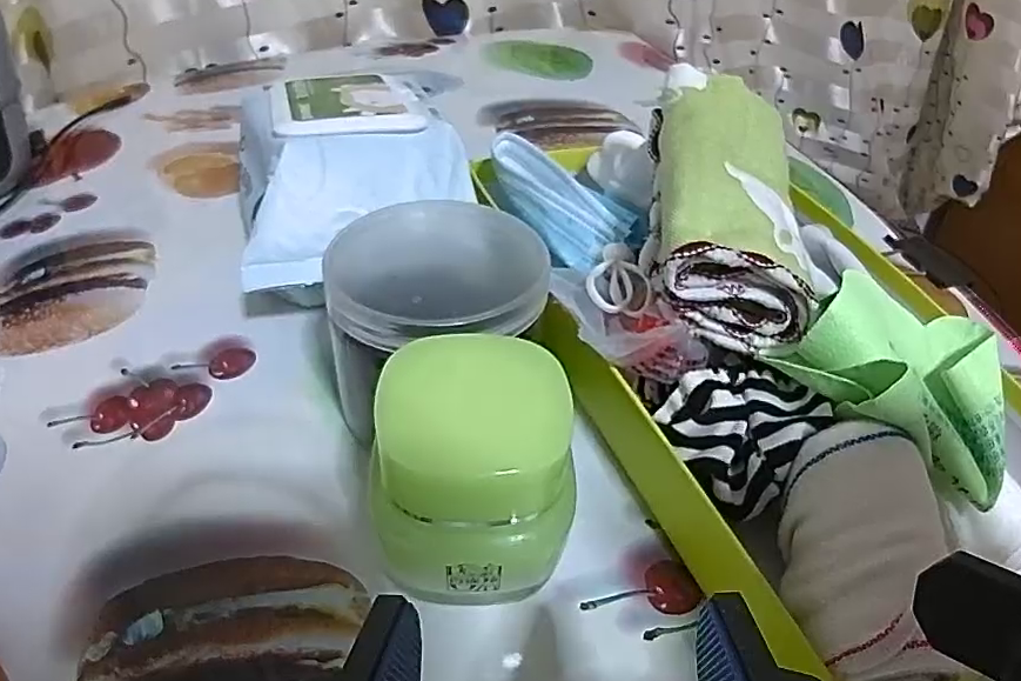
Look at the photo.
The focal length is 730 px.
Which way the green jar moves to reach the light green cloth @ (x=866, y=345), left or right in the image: right.
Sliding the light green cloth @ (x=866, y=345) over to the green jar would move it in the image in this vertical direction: down.
